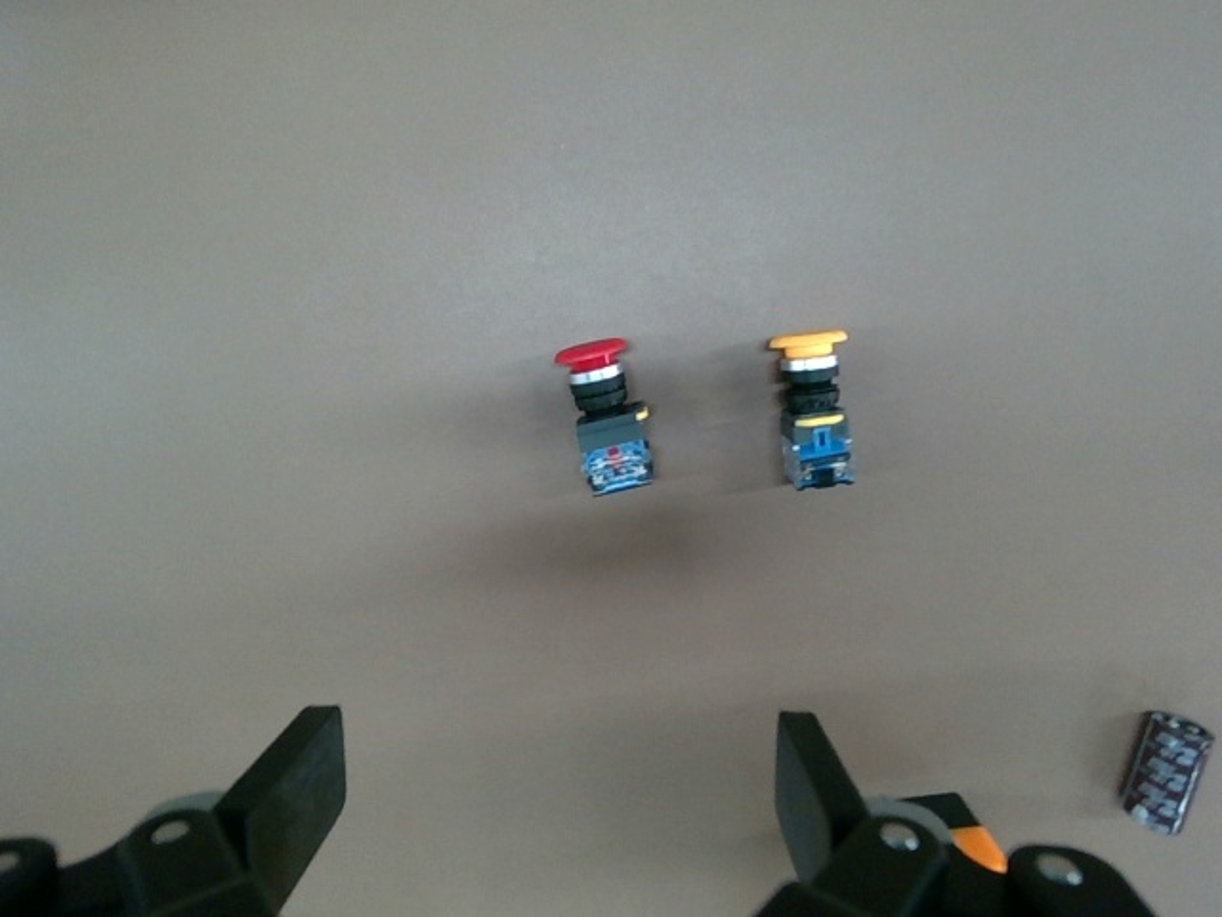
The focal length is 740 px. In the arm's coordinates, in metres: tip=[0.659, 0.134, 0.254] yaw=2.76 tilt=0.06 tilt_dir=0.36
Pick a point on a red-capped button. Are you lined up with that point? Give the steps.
Red-capped button: pixel (592, 354)
Where the gripper would land: (611, 496)
Offset right in the picture ~ -0.006 m
Offset up in the picture ~ 0.080 m
Picture right, in the arm's axes = (cos(yaw), sin(yaw)) = (cos(2.76), sin(2.76)) = (-0.928, 0.372)
Picture up, in the arm's axes = (-sin(yaw), cos(yaw)) = (-0.372, -0.928)
Move = offset right * picture right + offset up * picture up = -0.006 * (-0.928, 0.372) + 0.080 * (-0.372, -0.928) = (-0.024, -0.076) m
New position = tip + move = (0.659, 0.134) + (-0.024, -0.076) = (0.635, 0.058) m
Length of the move = sqrt((-0.024)**2 + (-0.076)**2) = 0.080 m
Lined up (within 0.02 m)? 0.080 >= 0.02, so no
